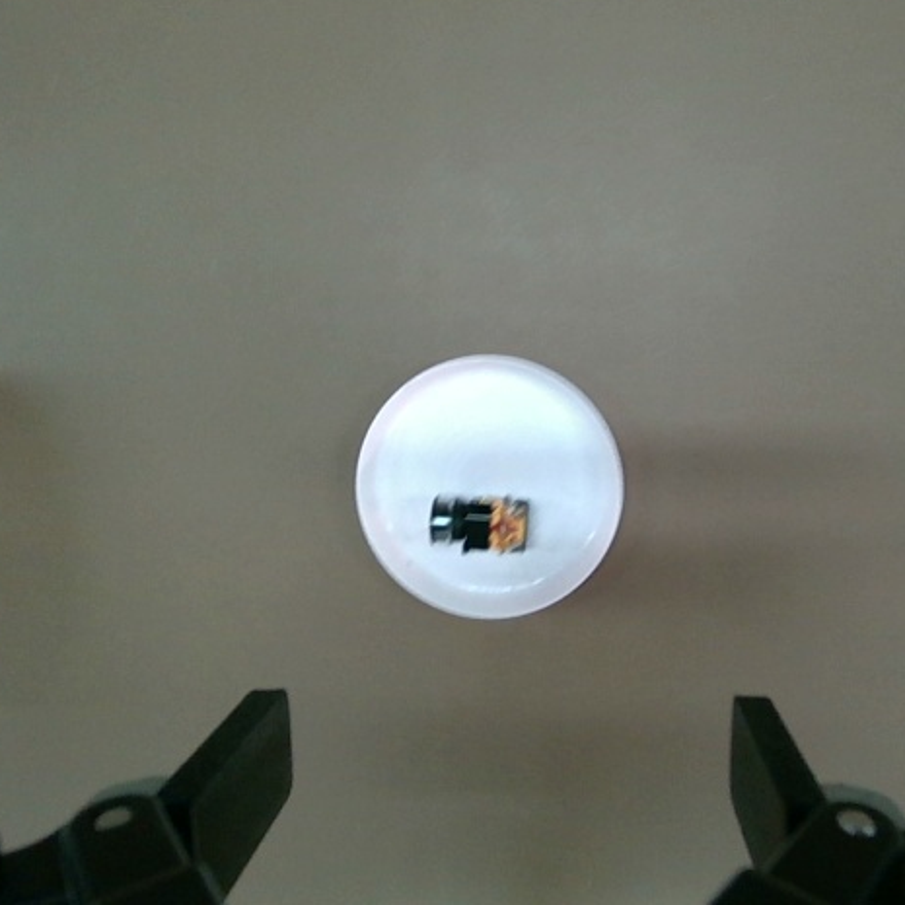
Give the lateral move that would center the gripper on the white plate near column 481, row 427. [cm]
left 4.5 cm

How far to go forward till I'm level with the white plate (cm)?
about 36.5 cm

